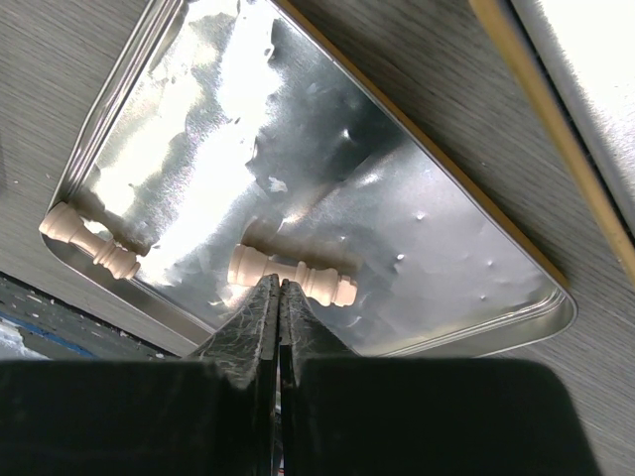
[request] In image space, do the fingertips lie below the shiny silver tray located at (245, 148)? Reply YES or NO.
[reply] YES
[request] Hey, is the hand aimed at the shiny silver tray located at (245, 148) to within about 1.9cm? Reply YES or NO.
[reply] NO
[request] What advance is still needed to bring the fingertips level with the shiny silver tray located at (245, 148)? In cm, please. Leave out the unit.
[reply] 4.3
